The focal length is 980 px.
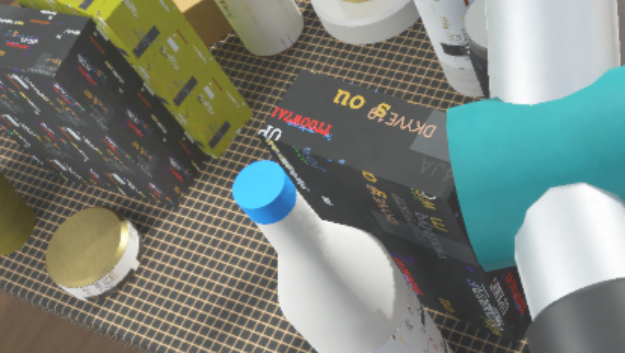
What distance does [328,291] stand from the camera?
57.7 cm

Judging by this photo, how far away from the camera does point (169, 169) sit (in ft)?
3.043

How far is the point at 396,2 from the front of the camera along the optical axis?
3.081 ft

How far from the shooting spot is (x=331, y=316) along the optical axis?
58.6 cm

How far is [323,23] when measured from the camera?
98.1 cm

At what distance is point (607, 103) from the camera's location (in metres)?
0.394

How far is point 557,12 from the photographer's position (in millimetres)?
409

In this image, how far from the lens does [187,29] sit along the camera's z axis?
0.875 meters

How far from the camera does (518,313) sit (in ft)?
2.371
